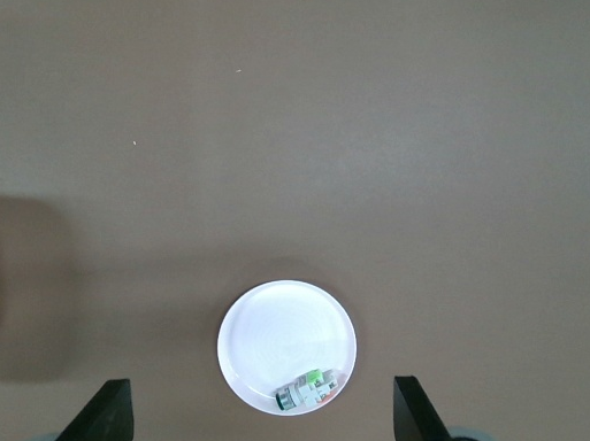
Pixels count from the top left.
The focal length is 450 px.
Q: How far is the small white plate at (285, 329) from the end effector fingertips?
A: 45 cm
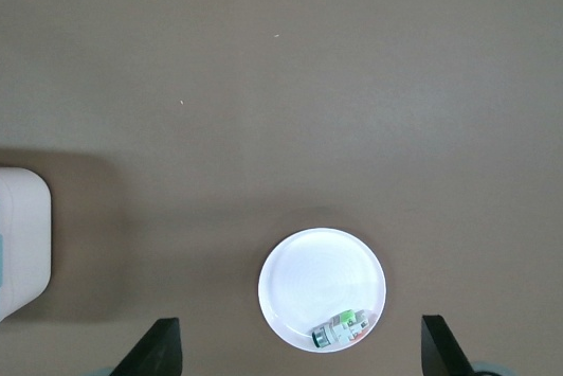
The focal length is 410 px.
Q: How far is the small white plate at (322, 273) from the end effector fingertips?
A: 45 cm
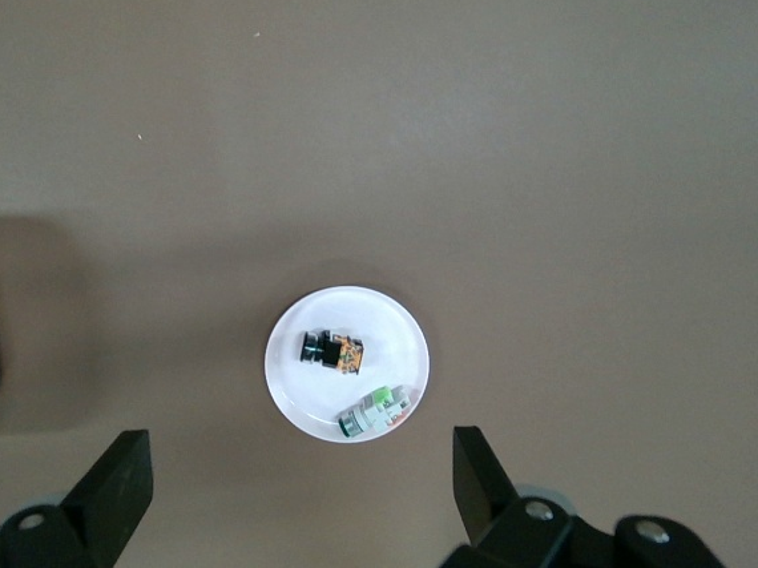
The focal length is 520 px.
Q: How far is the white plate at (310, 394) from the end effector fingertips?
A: 45 cm
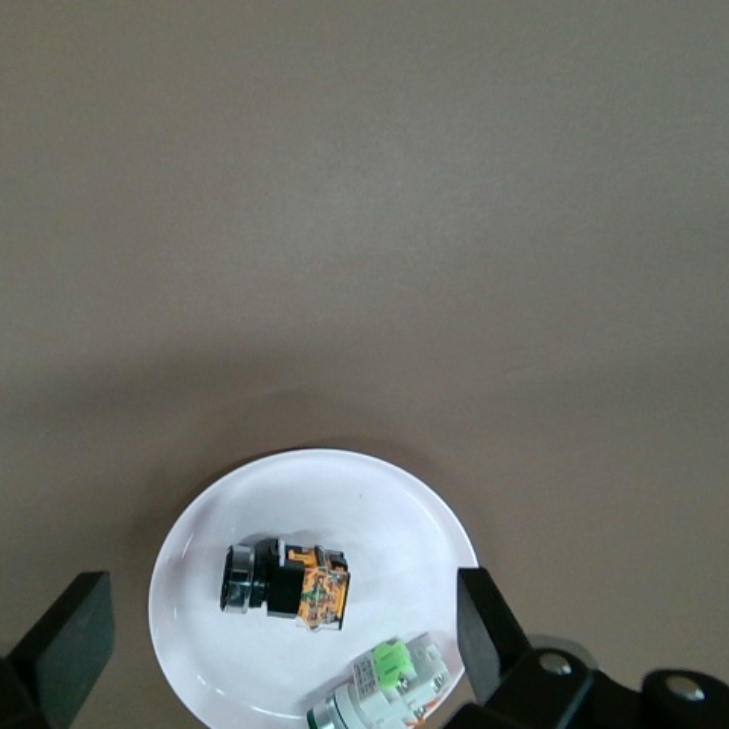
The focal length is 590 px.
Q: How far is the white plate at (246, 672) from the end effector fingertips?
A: 22 cm
